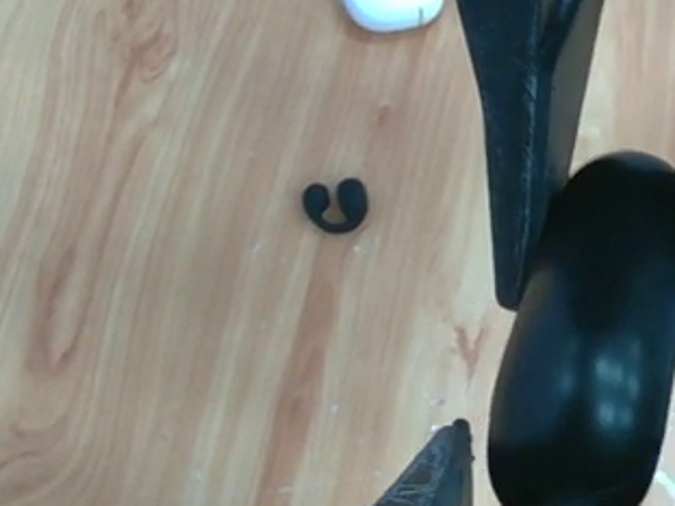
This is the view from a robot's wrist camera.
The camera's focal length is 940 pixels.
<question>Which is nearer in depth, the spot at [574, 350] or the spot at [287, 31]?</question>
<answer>The nearer one is the spot at [574, 350].</answer>
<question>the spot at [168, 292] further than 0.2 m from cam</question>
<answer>Yes</answer>
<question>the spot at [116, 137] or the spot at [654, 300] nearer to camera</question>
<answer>Looks like the spot at [654, 300].</answer>
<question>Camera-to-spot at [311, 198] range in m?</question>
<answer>Depth: 0.41 m.</answer>
